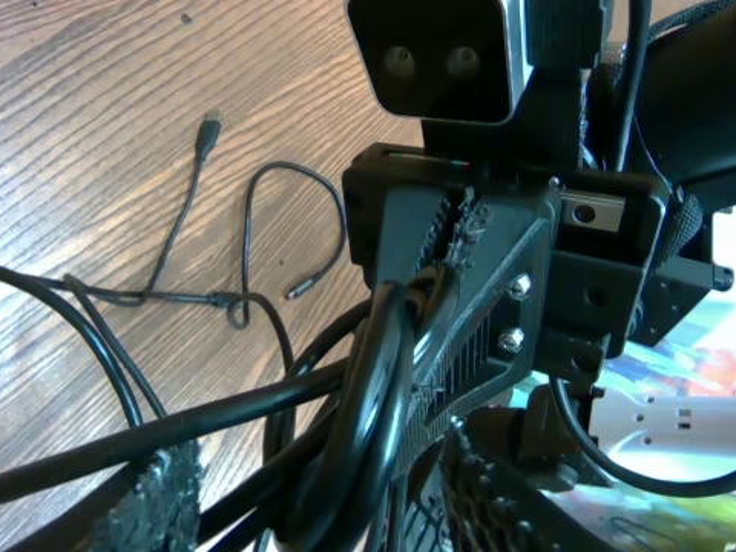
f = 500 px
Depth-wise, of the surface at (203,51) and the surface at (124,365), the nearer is the surface at (124,365).
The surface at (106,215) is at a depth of thirty-three centimetres.
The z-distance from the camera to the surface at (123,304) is thirty-three centimetres.
